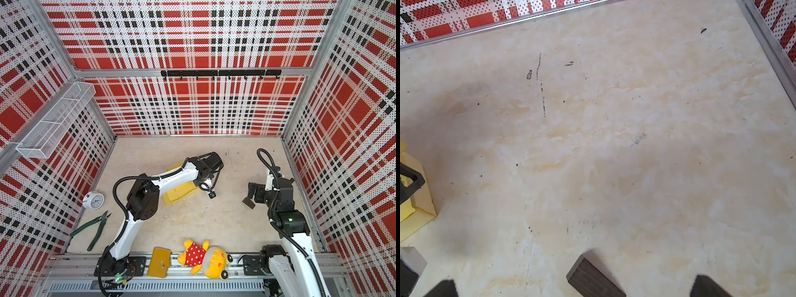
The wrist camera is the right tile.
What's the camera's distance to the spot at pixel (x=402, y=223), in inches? 12
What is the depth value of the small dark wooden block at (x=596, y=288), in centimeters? 26
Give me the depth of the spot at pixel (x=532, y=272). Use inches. 11
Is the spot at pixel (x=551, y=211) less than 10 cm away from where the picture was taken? No.
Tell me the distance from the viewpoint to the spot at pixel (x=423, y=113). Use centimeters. 43
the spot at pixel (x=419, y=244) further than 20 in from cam No.
